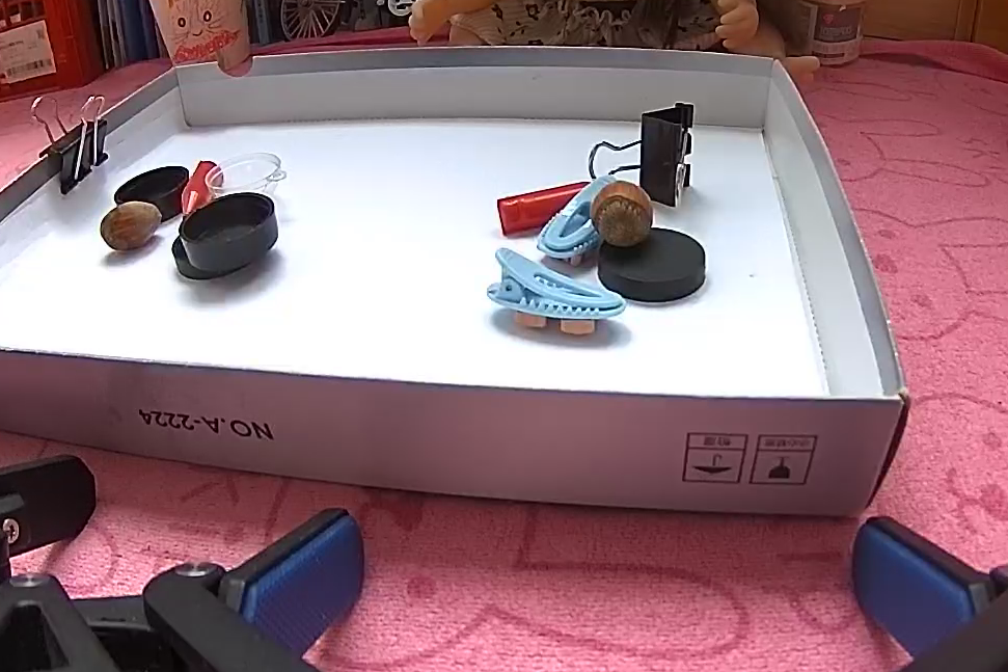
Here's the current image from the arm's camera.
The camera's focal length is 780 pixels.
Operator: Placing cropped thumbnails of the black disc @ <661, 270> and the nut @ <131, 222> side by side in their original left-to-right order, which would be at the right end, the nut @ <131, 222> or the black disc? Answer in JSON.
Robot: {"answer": "the black disc"}
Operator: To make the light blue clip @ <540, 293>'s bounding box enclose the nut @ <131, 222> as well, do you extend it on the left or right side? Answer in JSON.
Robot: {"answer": "left"}
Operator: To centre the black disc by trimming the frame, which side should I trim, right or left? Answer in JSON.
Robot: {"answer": "left"}
